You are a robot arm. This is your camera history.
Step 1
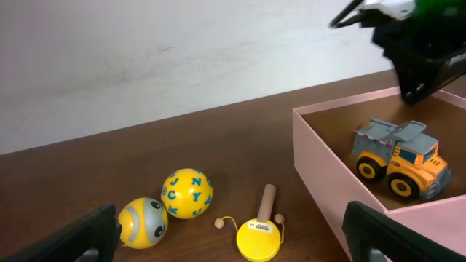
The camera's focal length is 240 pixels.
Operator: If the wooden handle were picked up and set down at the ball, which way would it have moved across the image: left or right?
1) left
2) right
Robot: 1) left
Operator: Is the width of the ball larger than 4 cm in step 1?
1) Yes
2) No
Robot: 1) Yes
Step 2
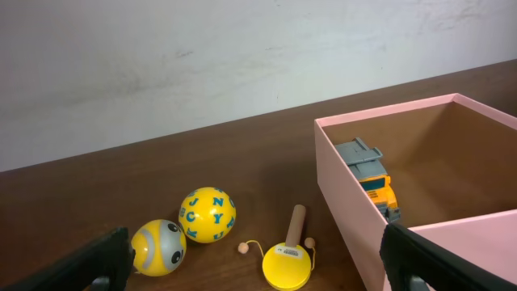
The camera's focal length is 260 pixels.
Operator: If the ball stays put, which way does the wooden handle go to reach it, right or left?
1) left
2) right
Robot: 1) left
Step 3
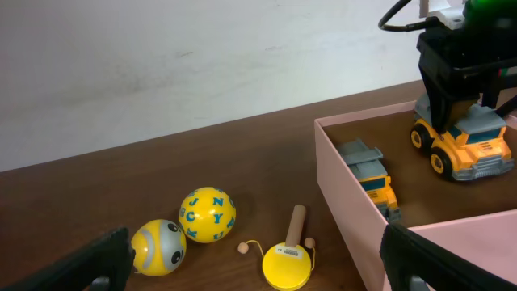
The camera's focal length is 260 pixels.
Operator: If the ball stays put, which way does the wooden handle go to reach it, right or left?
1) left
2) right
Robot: 1) left
